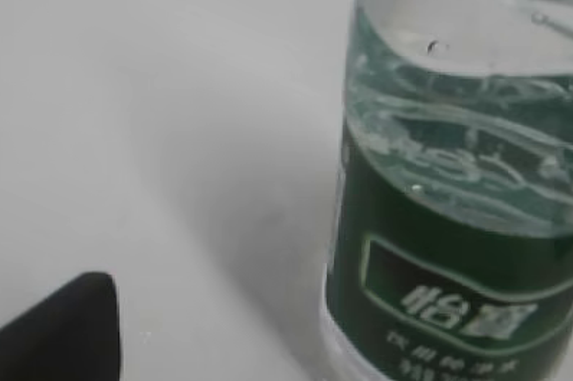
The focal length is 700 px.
Input: For the green label near column 464, row 312, what's the left/right correction for the gripper, in centimeters?
Output: 1.3 centimeters to the right
Input: For the bottle near column 451, row 168, what's the left/right correction for the gripper, in centimeters?
Output: 0.9 centimeters to the right
Input: For the hand to aim right at the bottle near column 451, row 168, up or down according to its camera?
Output: up
